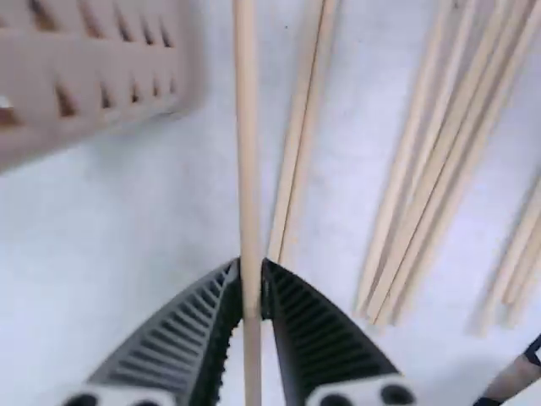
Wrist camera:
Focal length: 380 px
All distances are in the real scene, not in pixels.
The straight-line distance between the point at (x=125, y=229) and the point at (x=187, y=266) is 35 millimetres.
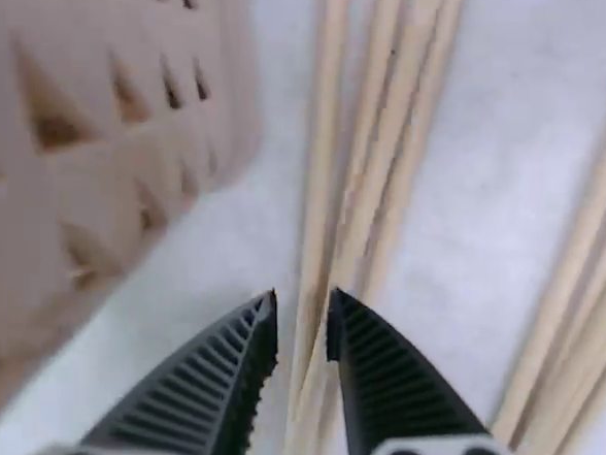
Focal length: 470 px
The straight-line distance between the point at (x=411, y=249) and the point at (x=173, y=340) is 77 millimetres.
